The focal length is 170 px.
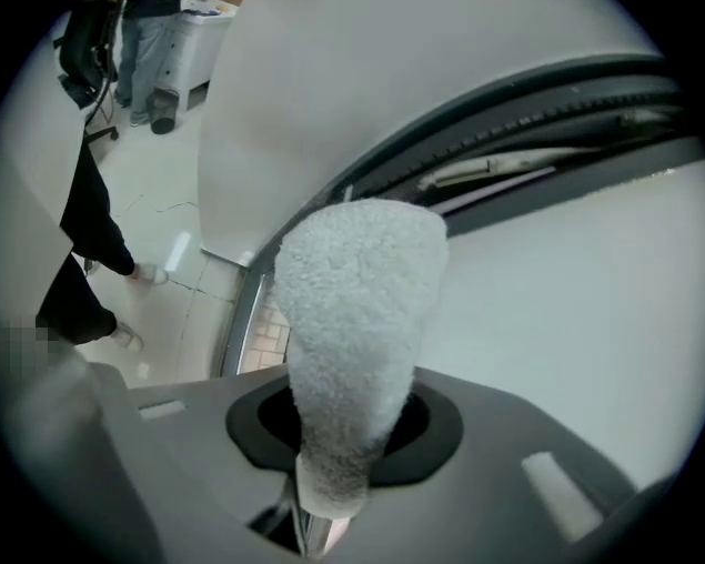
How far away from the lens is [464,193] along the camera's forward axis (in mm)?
171

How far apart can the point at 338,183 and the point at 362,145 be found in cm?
7.2

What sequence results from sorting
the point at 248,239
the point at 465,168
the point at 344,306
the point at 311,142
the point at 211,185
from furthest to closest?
the point at 248,239
the point at 211,185
the point at 311,142
the point at 465,168
the point at 344,306

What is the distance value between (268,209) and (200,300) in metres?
0.723

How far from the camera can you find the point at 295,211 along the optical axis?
36.5 cm

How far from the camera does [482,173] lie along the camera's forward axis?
139mm

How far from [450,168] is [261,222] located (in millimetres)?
463

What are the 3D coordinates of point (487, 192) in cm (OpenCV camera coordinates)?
(16.4, -10.8, 15.5)

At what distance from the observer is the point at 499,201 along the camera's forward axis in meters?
0.156

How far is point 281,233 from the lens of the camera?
440mm

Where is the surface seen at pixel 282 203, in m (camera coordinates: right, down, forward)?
(-0.160, -0.179, 0.347)

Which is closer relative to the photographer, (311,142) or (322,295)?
(322,295)

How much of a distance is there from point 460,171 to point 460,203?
0.155 ft

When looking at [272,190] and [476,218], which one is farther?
[272,190]

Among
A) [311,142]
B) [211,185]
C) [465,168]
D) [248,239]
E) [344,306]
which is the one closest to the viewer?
[344,306]

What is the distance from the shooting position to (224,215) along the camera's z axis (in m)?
0.413

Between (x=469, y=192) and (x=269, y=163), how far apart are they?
12.88 inches

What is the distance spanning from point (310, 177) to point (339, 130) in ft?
0.344

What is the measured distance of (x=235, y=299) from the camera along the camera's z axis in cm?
82.2

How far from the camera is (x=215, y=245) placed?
1.995ft

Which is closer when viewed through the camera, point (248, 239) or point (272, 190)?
point (272, 190)

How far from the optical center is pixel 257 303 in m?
0.805

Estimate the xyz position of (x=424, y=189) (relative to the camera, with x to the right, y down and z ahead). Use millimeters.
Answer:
(92, -117, 187)
